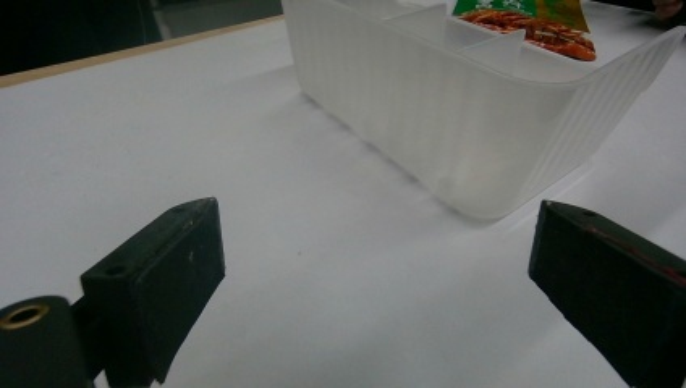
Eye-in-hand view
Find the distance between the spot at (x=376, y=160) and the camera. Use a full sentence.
The spot at (x=376, y=160) appears at a camera distance of 25.0 cm.
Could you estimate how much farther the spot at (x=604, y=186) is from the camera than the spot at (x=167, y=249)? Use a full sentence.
From the viewpoint, the spot at (x=604, y=186) is farther than the spot at (x=167, y=249) by approximately 16.1 cm.
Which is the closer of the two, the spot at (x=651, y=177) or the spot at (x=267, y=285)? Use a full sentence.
Of the spot at (x=651, y=177) and the spot at (x=267, y=285), the camera is closer to the spot at (x=267, y=285).
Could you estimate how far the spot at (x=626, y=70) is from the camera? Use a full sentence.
The spot at (x=626, y=70) lies at roughly 16.6 cm from the camera.
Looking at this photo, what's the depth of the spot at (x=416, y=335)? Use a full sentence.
The distance between the lens and the spot at (x=416, y=335) is 16.0 cm.
